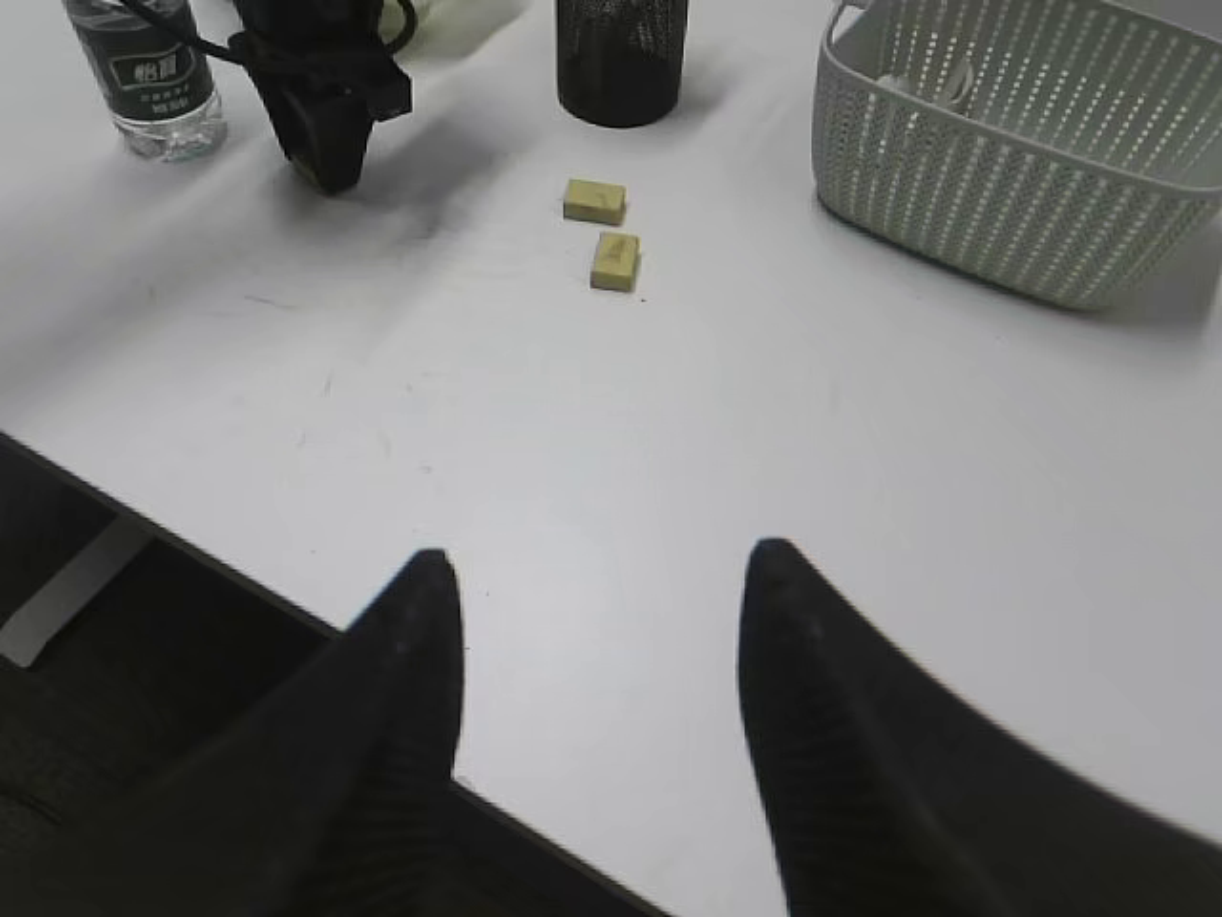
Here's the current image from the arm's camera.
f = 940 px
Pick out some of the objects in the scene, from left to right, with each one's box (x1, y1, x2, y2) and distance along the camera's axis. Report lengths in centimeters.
1. clear plastic bottle: [63, 0, 227, 162]; 49.9 cm
2. black mesh cup: [558, 0, 687, 128]; 53.7 cm
3. yellow block: [563, 180, 626, 225]; 50.6 cm
4. yellow block: [590, 233, 640, 292]; 48.0 cm
5. gray basket: [813, 0, 1222, 309]; 41.1 cm

